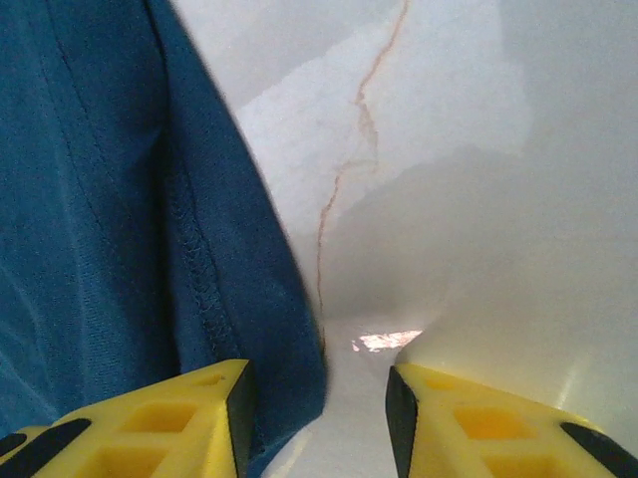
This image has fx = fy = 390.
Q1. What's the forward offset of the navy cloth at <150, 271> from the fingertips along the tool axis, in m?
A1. It's 0.014 m.

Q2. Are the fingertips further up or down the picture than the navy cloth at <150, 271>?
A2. In the picture, the fingertips appear further down.

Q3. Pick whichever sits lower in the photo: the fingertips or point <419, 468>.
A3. Point <419, 468> is lower in the photo.

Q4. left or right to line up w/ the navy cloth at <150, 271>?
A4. I'd say left.

